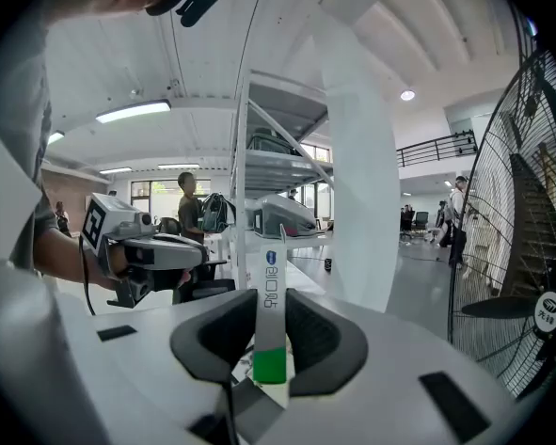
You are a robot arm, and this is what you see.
> I need to know which is nearer the camera, the spot at column 340, row 95 or the spot at column 152, row 244.
The spot at column 152, row 244.
> how far is it the spot at column 156, row 191 to the spot at column 150, row 196
Don't use digits.
Two hundred seventy-two millimetres.
> checking depth order, the spot at column 301, row 105 or the spot at column 156, row 191 nearer the camera?
The spot at column 301, row 105.
> Check if the spot at column 276, row 308 is closer to camera than the spot at column 150, row 196.
Yep.
> How far away does the spot at column 155, row 211 sit from the point where this was shot? Don't use digits.
Four thousand ninety-four millimetres.
> In three-dimensional space, how far apart are the spot at column 340, row 95 and the spot at column 301, row 105? Don't use digits.
Three hundred six millimetres.
> distance the spot at column 276, row 308 and the spot at column 152, row 244
Don't use digits.
One hundred fifty-six millimetres.
